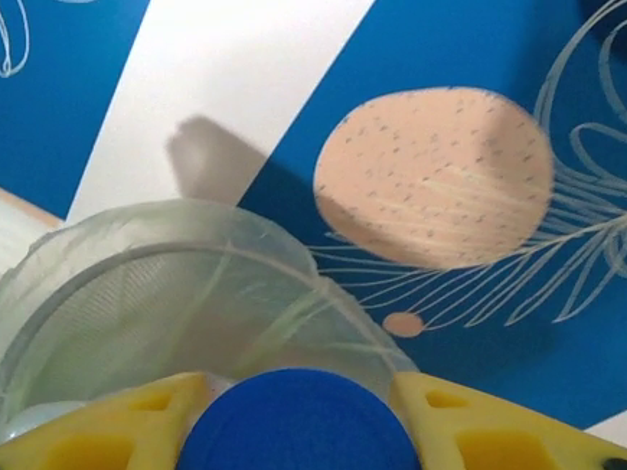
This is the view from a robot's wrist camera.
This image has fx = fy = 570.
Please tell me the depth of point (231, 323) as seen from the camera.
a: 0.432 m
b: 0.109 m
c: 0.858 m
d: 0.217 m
a: 0.432 m

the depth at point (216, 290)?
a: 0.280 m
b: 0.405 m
b: 0.405 m

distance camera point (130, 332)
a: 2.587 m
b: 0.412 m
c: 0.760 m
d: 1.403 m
b: 0.412 m

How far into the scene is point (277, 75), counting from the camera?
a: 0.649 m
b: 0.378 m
b: 0.378 m

